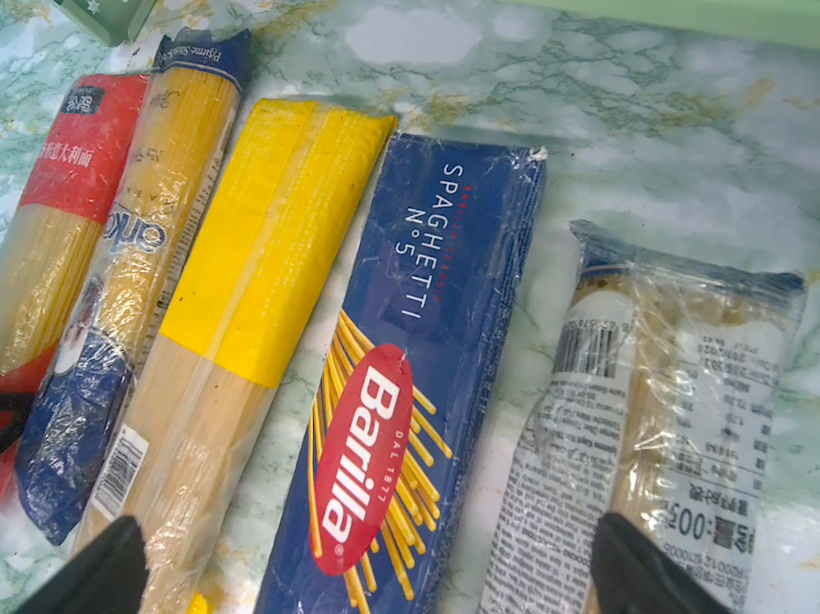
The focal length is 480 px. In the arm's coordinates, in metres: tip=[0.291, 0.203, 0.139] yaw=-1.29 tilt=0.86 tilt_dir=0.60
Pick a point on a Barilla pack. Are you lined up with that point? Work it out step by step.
Barilla pack: pixel (391, 371)
Where the gripper would land if lowered vertically: (438, 502)
Gap right in the picture ≈ -0.016 m
Gap up in the picture ≈ 0.046 m
Picture right, in the arm's axes = (cos(yaw), sin(yaw)) = (cos(-1.29), sin(-1.29)) = (0.277, -0.961)
Picture up, in the arm's axes = (-sin(yaw), cos(yaw)) = (0.961, 0.277)
Move = gap right * picture right + gap up * picture up = -0.016 * (0.277, -0.961) + 0.046 * (0.961, 0.277) = (0.040, 0.028) m
New position = tip + move = (0.291, 0.203) + (0.040, 0.028) = (0.331, 0.231) m
Distance to move = sqrt(0.040^2 + 0.028^2) = 0.049 m
Lined up (within 0.02 m)? 0.049 >= 0.02, so no
